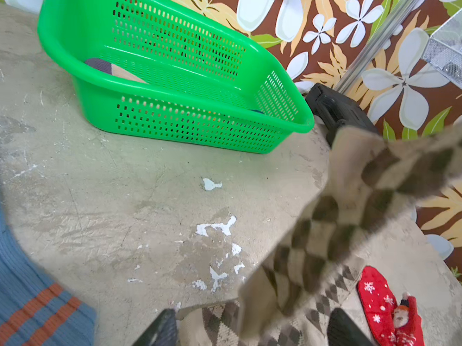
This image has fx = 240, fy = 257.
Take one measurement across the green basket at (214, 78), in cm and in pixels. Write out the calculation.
Actual span ≈ 37.9 cm
Edges: (42, 45), (292, 81)
Apparent span = sqrt((292 - 42)^2 + (81 - 45)^2) = 253 px
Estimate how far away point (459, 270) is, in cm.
59.9
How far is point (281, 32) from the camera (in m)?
0.608
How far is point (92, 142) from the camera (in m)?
0.289
